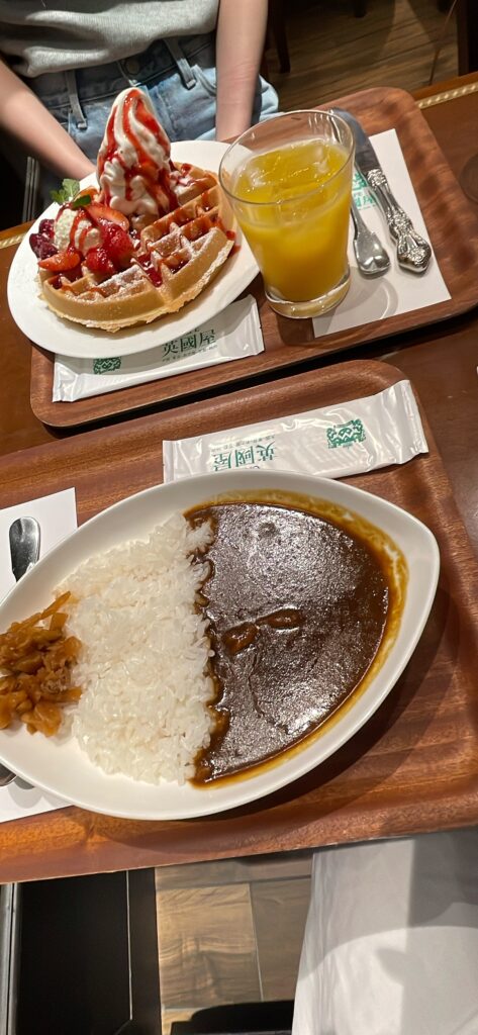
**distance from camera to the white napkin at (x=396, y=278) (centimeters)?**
Estimated at 60.9 cm.

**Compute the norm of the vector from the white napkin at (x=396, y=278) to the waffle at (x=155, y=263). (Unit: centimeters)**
They're about 20.5 cm apart.

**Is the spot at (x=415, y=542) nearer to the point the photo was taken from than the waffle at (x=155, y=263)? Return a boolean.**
True

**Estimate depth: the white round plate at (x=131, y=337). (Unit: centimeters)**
Somewhere near 66.4 cm.

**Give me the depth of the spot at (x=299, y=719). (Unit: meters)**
Its depth is about 0.463 m.

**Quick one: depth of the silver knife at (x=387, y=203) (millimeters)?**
It's about 646 mm away.

